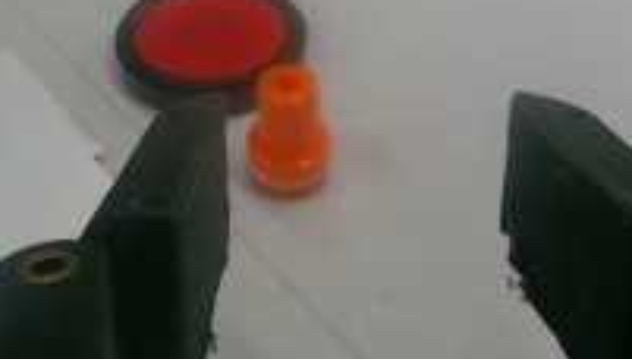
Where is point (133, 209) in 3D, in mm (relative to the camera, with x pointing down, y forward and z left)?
(3, 74, 20)

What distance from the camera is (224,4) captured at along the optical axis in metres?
0.256

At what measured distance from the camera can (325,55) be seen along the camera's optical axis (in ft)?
0.838

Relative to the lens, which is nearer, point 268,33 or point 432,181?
point 432,181

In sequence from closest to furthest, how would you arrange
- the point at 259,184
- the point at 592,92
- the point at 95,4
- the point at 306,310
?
the point at 306,310 < the point at 259,184 < the point at 592,92 < the point at 95,4

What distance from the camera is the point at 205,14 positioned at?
25.2 cm

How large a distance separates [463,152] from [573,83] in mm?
57

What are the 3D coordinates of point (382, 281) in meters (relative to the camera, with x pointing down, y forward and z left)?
(0.028, 0.193, -0.018)

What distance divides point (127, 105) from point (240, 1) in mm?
60

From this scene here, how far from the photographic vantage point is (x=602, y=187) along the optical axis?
7.6cm

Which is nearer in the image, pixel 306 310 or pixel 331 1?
pixel 306 310

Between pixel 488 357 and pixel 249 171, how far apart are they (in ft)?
0.292

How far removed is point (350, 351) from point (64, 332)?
12.7 cm

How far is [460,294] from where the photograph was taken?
19.2 centimetres

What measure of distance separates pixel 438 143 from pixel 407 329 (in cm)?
6.8

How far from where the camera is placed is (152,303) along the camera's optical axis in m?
0.076

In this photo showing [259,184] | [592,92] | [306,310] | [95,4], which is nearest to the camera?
[306,310]

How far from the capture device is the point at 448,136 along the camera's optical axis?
0.753ft

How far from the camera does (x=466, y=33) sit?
0.872ft

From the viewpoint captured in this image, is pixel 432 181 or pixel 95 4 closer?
pixel 432 181

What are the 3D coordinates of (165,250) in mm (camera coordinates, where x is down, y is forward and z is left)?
(7, 74, 16)

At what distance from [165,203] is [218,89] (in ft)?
0.505

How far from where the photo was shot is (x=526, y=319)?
18.7 centimetres
